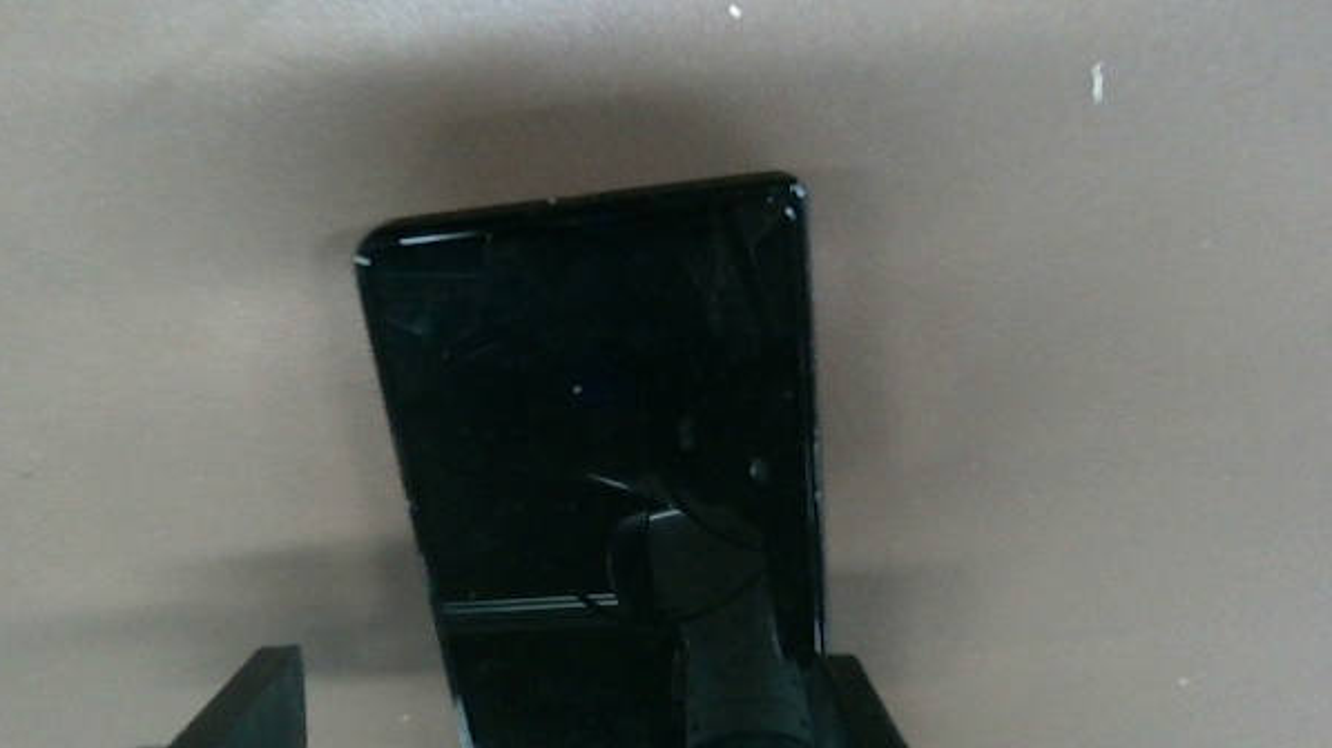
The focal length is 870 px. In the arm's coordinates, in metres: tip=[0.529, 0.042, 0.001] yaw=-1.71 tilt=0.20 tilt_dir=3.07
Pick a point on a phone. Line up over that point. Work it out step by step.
Phone: pixel (599, 400)
Where the gripper would land: (566, 673)
Offset right in the image ≈ 0.007 m
Offset up in the image ≈ 0.058 m
Image right, in the arm's axes = (cos(yaw), sin(yaw)) = (cos(-1.71), sin(-1.71)) = (-0.139, -0.990)
Image up, in the arm's axes = (-sin(yaw), cos(yaw)) = (0.990, -0.139)
Move = offset right * image right + offset up * image up = 0.007 * (-0.139, -0.990) + 0.058 * (0.990, -0.139) = (0.056, -0.015) m
Goal = tip + move = (0.529, 0.042) + (0.056, -0.015) = (0.585, 0.027) m
Length of the move = sqrt(0.056^2 + (-0.015)^2) = 0.058 m
Lined up to begin with (within 0.02 m)? 0.058 >= 0.02, so no
